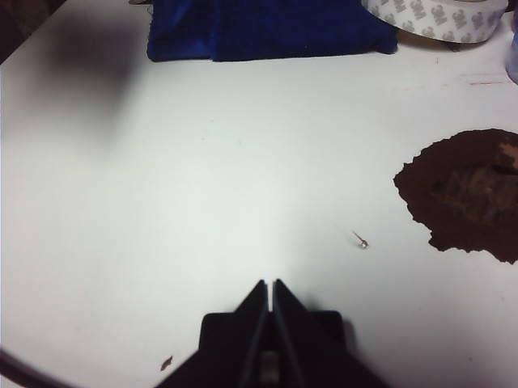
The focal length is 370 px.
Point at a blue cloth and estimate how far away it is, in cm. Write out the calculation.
Position in the image: (218, 30)
Endpoints: (150, 30), (395, 30)
Apparent span = 395 − 150 = 245 px
Actual span ≈ 21.0 cm
Distance = focal length × actual span ÷ apparent span = 370 × 21.0 ÷ 245 = 31.7 cm
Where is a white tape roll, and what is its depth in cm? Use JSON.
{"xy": [450, 20], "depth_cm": 27.6}
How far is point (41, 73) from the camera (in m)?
0.30
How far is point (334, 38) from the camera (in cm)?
29.2
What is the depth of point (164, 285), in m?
0.16
